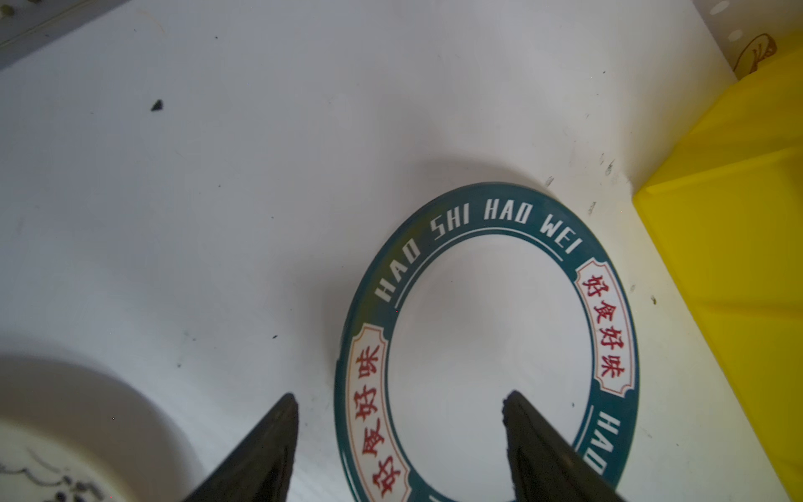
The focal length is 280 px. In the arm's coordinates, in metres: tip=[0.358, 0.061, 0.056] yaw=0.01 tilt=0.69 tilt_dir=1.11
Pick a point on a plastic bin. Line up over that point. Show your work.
Plastic bin: at (730, 260)
Going straight down, the gripper lands at: (370, 377)
Error right in the picture: about 0.228 m
Error up in the picture: about 0.052 m
Picture right, in the arm's axes = (cos(yaw), sin(yaw)) = (cos(0.01), sin(0.01)) = (1.000, 0.010)
Picture up, in the arm's axes = (-sin(yaw), cos(yaw)) = (-0.010, 1.000)
Move = error right * picture right + error up * picture up = 0.228 * (1.000, 0.010) + 0.052 * (-0.010, 1.000) = (0.227, 0.054) m
New position = tip + move = (0.358, 0.061) + (0.227, 0.054) = (0.585, 0.115) m
Distance to move = sqrt(0.227^2 + 0.054^2) = 0.233 m
Lined up to begin with (within 0.02 m)? 0.233 >= 0.02, so no
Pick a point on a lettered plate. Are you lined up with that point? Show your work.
Lettered plate: at (486, 339)
Going straight down, the gripper lands at: (370, 377)
Error right in the picture: about 0.066 m
Error up in the picture: about 0.010 m
Picture right, in the arm's axes = (cos(yaw), sin(yaw)) = (cos(0.01), sin(0.01)) = (1.000, 0.010)
Picture up, in the arm's axes = (-sin(yaw), cos(yaw)) = (-0.010, 1.000)
Move = error right * picture right + error up * picture up = 0.066 * (1.000, 0.010) + 0.010 * (-0.010, 1.000) = (0.066, 0.011) m
New position = tip + move = (0.358, 0.061) + (0.066, 0.011) = (0.424, 0.072) m
Distance to move = sqrt(0.066^2 + 0.011^2) = 0.067 m
Lined up (within 0.02 m)? 0.067 >= 0.02, so no
